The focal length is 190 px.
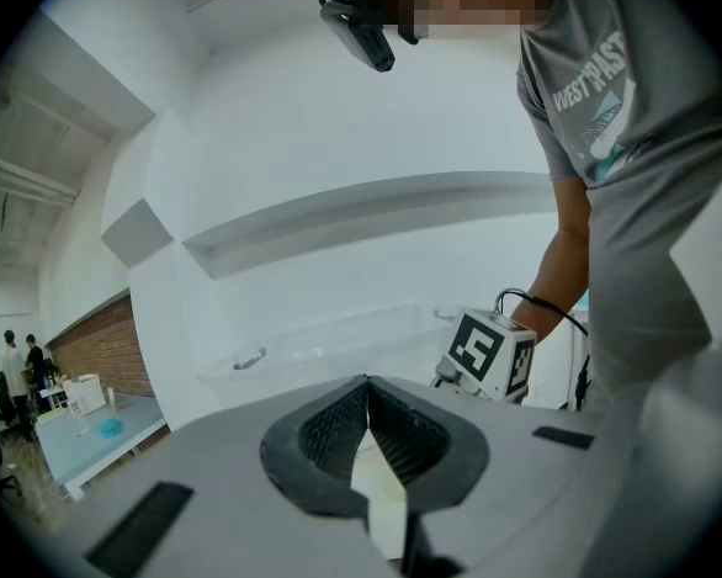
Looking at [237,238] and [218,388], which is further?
[237,238]

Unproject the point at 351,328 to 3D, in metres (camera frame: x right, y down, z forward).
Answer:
(-0.037, 0.157, 0.730)

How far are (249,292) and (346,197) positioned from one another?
54.4 centimetres

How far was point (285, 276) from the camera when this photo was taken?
0.714 metres

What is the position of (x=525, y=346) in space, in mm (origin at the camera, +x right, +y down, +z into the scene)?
(151, 55, 134)

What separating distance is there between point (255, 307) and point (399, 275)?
1.993 ft

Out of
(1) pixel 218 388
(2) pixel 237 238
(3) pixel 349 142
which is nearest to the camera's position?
(1) pixel 218 388

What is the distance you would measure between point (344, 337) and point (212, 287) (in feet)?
2.033

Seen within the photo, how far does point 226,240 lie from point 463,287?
41.29 inches

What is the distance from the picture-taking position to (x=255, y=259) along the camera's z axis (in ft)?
2.309

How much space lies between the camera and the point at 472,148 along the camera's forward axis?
1.755 ft

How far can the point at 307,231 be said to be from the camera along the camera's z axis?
701 mm

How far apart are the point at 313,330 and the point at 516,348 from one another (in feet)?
2.271

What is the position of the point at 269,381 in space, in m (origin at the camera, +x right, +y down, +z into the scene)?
(-0.161, 0.162, 0.292)

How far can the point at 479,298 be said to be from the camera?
0.748 m

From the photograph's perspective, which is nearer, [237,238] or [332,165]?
[332,165]

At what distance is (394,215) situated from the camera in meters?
0.708

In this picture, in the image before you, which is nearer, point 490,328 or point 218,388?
point 490,328

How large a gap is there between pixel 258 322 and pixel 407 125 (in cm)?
96.0

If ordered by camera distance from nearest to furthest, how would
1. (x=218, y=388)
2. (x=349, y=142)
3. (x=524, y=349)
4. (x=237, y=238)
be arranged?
(x=524, y=349), (x=218, y=388), (x=349, y=142), (x=237, y=238)

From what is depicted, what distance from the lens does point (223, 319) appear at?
0.716 meters

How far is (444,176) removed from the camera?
1.884 ft

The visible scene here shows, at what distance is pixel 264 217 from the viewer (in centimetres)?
60.6
